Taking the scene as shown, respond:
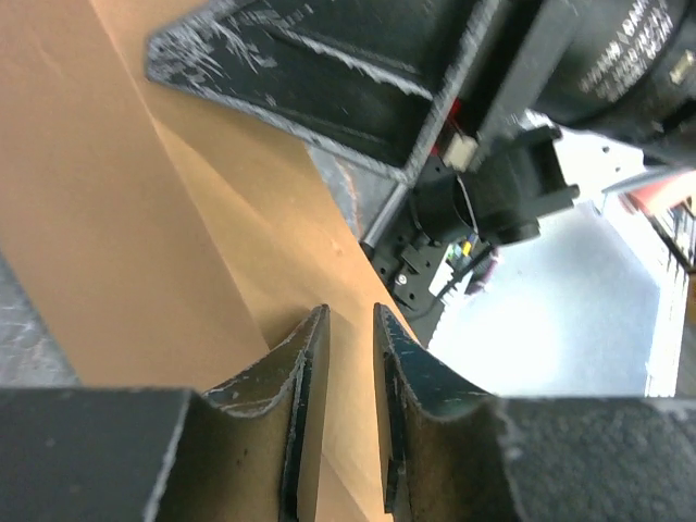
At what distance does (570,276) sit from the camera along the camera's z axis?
58.9cm

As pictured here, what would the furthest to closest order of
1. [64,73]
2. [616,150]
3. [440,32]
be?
[616,150] → [64,73] → [440,32]

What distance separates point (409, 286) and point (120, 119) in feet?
1.03

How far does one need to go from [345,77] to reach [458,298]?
37.2cm

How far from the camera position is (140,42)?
129 millimetres

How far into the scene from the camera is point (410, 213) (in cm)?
42.4

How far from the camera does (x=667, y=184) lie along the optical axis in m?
0.77

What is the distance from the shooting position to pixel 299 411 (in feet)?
0.32

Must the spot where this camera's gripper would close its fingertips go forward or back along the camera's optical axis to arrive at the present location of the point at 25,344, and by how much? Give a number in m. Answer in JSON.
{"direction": "forward", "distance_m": 0.104}

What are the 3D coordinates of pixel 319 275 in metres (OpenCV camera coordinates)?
(-0.013, 0.005, 0.162)

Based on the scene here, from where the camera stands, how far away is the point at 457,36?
106 mm

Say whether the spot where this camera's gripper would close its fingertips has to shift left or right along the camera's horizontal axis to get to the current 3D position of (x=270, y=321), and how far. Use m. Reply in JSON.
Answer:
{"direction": "left", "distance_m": 0.026}

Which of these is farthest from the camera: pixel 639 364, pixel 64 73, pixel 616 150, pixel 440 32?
pixel 639 364

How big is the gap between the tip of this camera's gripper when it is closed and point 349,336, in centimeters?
1.8

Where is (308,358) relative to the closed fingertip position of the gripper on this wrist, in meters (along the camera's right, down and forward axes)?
(-0.010, 0.006, -0.042)

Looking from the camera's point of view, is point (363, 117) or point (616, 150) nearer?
point (363, 117)

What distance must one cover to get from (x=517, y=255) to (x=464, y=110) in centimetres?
43.6

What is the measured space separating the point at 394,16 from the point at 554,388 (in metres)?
0.53

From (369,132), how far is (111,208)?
95 millimetres

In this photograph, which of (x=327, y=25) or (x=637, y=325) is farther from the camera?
(x=637, y=325)

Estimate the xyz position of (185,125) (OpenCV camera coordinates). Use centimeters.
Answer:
(-5.4, -4.4, 13.5)

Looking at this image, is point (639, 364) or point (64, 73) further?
point (639, 364)

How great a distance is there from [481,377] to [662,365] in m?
0.44

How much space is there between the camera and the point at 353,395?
158 millimetres

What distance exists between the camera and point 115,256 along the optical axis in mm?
156

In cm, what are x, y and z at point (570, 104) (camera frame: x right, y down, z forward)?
(6.8, -5.0, 13.3)

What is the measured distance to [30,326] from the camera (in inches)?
10.10
